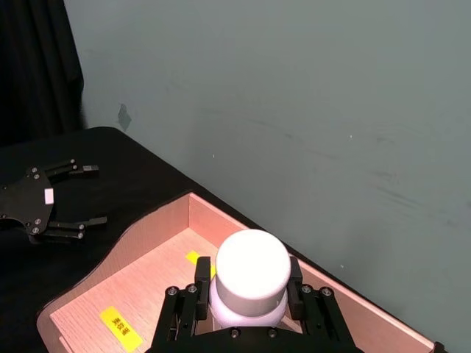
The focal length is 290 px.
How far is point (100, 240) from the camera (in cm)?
45.2
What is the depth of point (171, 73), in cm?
56.6
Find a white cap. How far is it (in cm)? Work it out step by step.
Position in the image: (252, 260)
Endpoints: (253, 229), (253, 315)
Size in pixels = 315 - 229 = 86 px
Real size ≈ 3.9 cm
Depth = focal length · real size / size in pixels = 290 · 3.9 / 86 = 13.2 cm
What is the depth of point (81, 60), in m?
0.825
